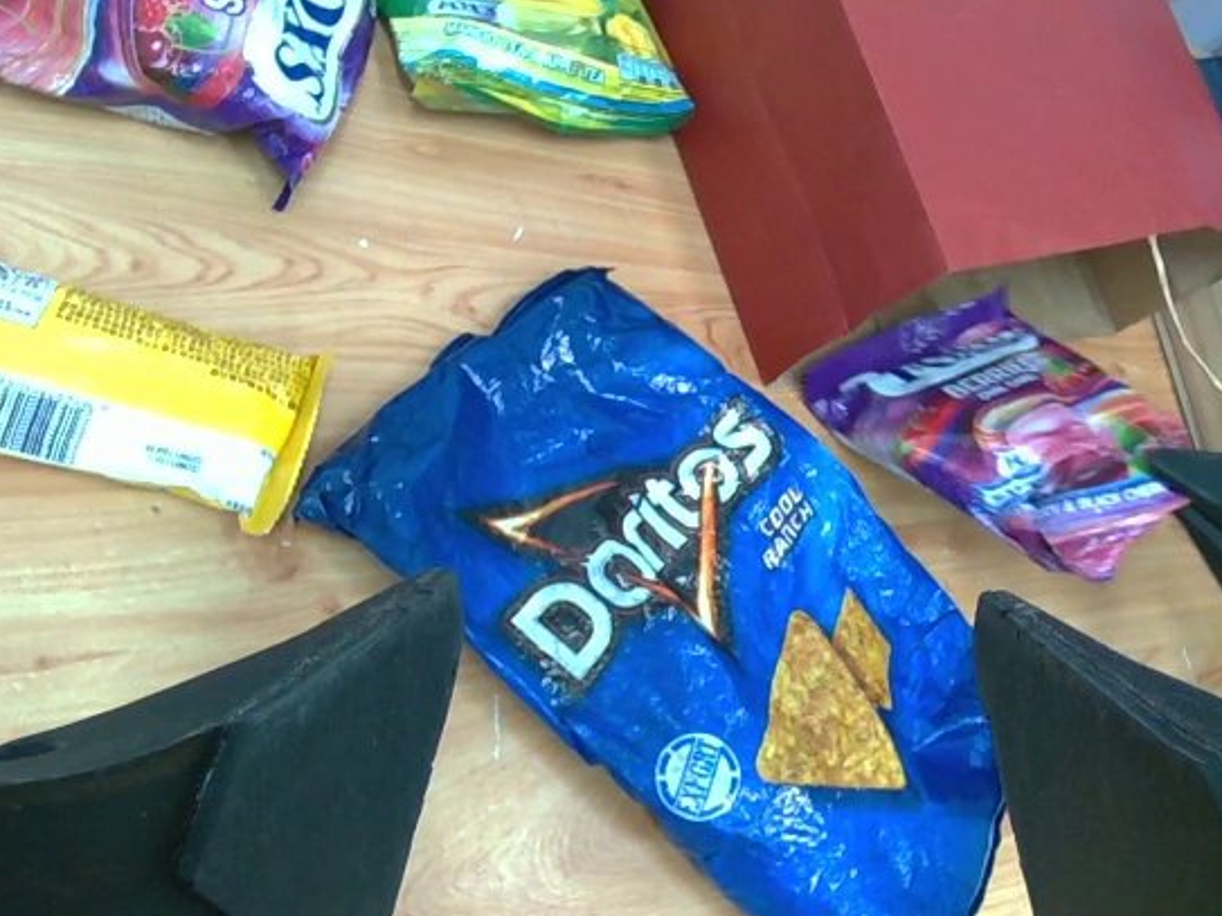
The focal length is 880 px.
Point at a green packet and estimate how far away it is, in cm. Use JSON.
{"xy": [536, 30], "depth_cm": 36.0}
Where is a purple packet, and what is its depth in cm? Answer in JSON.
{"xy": [966, 401], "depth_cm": 38.2}
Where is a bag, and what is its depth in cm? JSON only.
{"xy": [692, 593], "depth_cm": 32.7}
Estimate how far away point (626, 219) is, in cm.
39.9
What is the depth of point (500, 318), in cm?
34.9
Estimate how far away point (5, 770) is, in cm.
6.2
